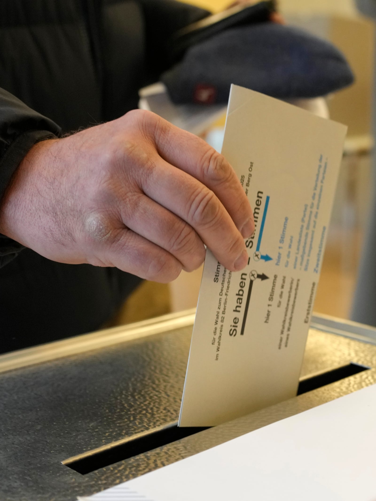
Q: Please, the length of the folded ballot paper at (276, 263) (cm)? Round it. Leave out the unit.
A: 19
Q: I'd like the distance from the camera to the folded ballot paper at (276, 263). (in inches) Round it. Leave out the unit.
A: 18
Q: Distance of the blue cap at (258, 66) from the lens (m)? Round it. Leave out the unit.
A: 0.76
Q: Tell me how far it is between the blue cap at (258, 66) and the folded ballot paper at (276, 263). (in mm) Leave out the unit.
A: 354
